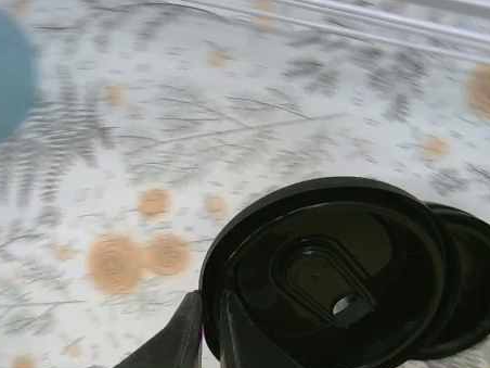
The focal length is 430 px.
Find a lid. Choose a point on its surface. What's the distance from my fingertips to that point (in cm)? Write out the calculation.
Where the fingertips would meet: pixel (212, 301), depth ≈ 14.9 cm
Lid: pixel (335, 264), depth ≈ 14.9 cm
Ahead = object depth − fingertip depth = 14.9 − 14.9 = 0.0 cm
Right of the fingertips ≈ 4.3 cm
Down from the fingertips ≈ -1.3 cm
Straight-line distance = √(ahead² + right² + down²) = √(0.0² + 4.3² + (-1.3)²) = 4.5 cm
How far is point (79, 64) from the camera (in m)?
0.302
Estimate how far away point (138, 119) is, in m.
0.300
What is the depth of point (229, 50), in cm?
28.3
